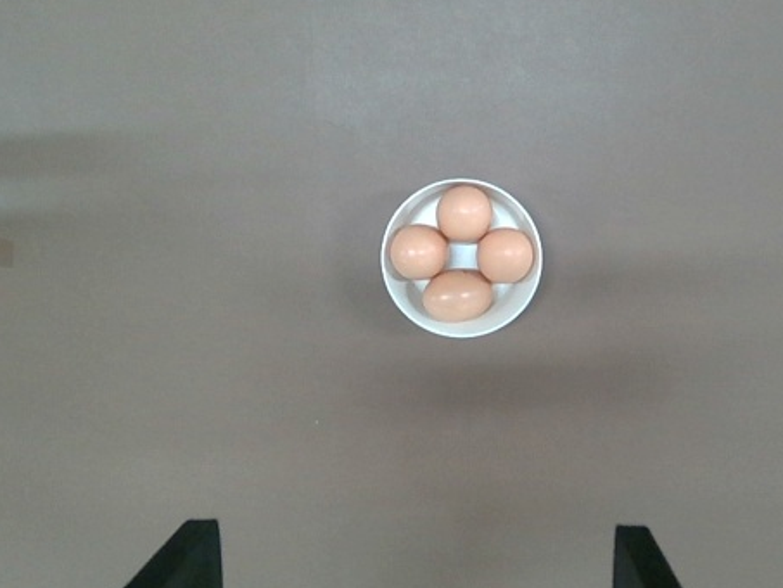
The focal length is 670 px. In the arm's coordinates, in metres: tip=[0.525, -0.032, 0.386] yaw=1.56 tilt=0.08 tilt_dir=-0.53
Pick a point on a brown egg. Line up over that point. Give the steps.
Brown egg: at (457, 296)
Where the gripper would land: (467, 287)
Offset right in the picture: about -0.008 m
Offset up in the picture: about -0.006 m
Picture right, in the arm's axes = (cos(yaw), sin(yaw)) = (cos(1.56), sin(1.56)) = (0.011, 1.000)
Picture up, in the arm's axes = (-sin(yaw), cos(yaw)) = (-1.000, 0.011)
Move = offset right * picture right + offset up * picture up = -0.008 * (0.011, 1.000) + (-0.006) * (-1.000, 0.011) = (0.006, -0.008) m
Target = tip + move = (0.525, -0.032) + (0.006, -0.008) = (0.531, -0.040) m
Distance to move = sqrt(0.006^2 + (-0.008)^2) = 0.010 m
Lined up to begin with (within 0.02 m)? 0.010 < 0.02, so yes
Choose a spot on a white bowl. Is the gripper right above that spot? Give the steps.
White bowl: at (419, 210)
Where the gripper would land: (467, 287)
Offset right in the picture: about -0.038 m
Offset up in the picture: about 0.057 m
Picture right, in the arm's axes = (cos(yaw), sin(yaw)) = (cos(1.56), sin(1.56)) = (0.011, 1.000)
Picture up, in the arm's axes = (-sin(yaw), cos(yaw)) = (-1.000, 0.011)
Move = offset right * picture right + offset up * picture up = -0.038 * (0.011, 1.000) + 0.057 * (-1.000, 0.011) = (-0.057, -0.037) m
Target = tip + move = (0.525, -0.032) + (-0.057, -0.037) = (0.468, -0.069) m
Distance to move = sqrt((-0.057)^2 + (-0.037)^2) = 0.068 m
Lined up (within 0.02 m)? 0.068 >= 0.02, so no
